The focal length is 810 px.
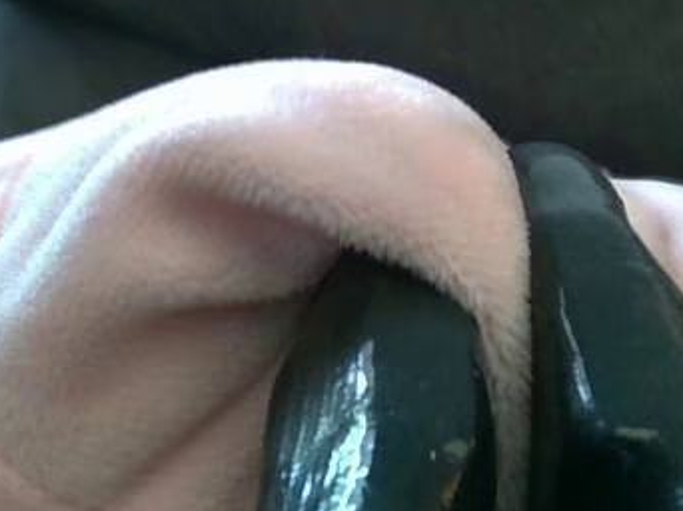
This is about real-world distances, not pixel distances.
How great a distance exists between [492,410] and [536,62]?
0.411 metres

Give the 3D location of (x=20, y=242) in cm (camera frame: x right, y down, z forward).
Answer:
(-3.0, -0.1, 7.6)

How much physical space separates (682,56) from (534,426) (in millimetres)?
417

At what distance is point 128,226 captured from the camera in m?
0.069

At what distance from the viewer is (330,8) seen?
461mm

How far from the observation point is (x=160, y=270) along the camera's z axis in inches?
2.69

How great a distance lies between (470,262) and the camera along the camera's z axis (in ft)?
0.207

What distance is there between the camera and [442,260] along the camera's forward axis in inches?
2.46

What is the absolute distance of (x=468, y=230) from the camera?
64 mm

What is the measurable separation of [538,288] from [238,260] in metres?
0.025

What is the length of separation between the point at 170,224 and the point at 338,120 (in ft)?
0.055

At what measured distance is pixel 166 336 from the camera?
2.81 inches

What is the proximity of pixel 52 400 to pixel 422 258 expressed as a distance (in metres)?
0.037

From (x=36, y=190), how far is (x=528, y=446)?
5.1 centimetres

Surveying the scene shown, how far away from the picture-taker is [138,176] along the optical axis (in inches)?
2.67

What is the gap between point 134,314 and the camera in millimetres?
70

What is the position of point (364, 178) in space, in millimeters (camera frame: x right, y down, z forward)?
(2, -6, 64)

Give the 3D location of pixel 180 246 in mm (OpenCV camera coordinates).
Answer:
(-14, -1, 68)
